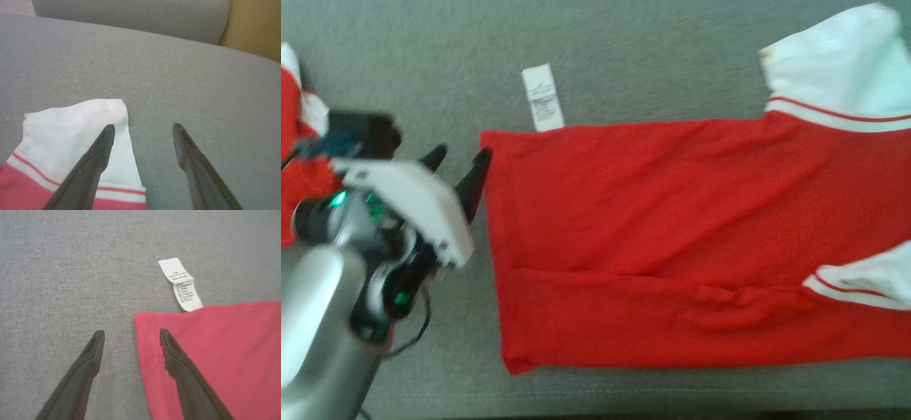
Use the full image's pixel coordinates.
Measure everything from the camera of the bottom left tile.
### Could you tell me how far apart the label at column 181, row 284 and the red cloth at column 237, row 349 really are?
~90 millimeters

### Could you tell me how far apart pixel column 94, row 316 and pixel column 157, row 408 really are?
~95 millimeters

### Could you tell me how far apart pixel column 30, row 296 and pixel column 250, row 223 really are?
~327 millimeters

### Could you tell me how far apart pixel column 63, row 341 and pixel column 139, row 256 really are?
~111 millimeters

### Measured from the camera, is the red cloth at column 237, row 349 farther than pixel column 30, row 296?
Yep

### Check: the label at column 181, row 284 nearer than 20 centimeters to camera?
Yep

